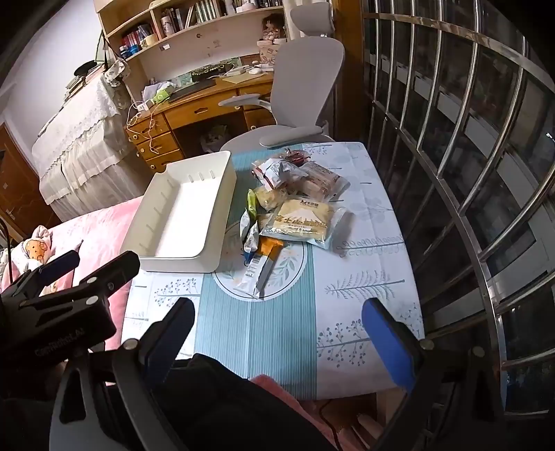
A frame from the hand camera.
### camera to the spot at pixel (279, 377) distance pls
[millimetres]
about 307 mm

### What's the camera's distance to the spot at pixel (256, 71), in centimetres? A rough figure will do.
about 99 cm

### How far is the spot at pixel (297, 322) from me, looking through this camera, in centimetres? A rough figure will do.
about 36 cm

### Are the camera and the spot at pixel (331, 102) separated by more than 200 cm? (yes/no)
no

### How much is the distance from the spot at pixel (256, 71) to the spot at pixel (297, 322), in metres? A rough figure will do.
about 1.33 m

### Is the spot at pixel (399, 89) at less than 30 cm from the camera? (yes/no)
no

